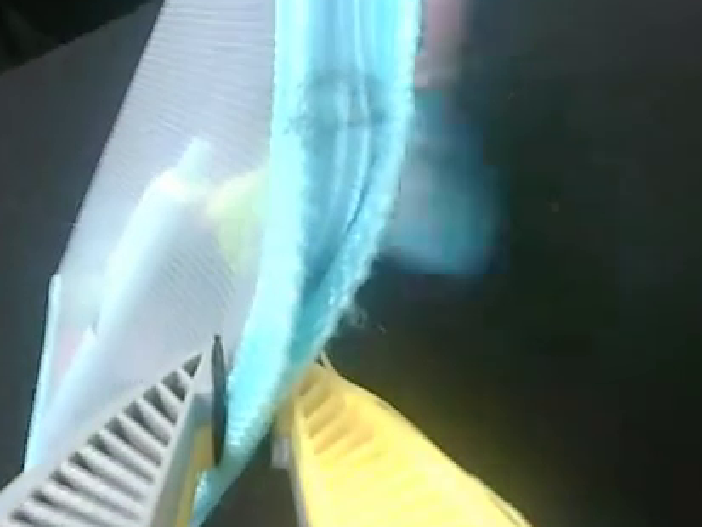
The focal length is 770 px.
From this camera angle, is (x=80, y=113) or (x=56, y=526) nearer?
(x=56, y=526)

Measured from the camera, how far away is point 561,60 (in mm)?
439

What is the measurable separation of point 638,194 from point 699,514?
155mm

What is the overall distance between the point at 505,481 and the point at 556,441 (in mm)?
26

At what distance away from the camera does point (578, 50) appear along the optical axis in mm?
442

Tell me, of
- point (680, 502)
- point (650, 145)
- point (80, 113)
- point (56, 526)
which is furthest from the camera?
point (80, 113)

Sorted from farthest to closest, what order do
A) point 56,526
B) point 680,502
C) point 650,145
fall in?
point 650,145 > point 680,502 > point 56,526

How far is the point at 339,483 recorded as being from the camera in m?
0.100

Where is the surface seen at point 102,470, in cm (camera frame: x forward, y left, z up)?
(9.9, 3.2, -2.7)

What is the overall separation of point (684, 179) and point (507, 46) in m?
0.147

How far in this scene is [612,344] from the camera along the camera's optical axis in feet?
1.008

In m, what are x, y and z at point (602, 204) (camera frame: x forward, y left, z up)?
(0.359, -0.116, 0.027)

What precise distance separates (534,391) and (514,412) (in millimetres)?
13

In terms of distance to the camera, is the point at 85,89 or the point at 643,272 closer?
the point at 643,272

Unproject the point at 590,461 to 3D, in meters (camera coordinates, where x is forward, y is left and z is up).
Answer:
(0.274, -0.083, -0.069)

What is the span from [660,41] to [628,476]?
26.7cm

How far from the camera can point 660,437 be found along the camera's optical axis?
275mm

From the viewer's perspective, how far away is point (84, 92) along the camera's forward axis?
0.554 m

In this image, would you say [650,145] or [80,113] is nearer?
[650,145]

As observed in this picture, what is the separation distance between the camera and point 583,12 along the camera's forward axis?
0.468 m

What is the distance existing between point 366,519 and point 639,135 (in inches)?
13.29

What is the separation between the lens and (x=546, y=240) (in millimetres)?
349

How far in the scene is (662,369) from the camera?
29.5 centimetres
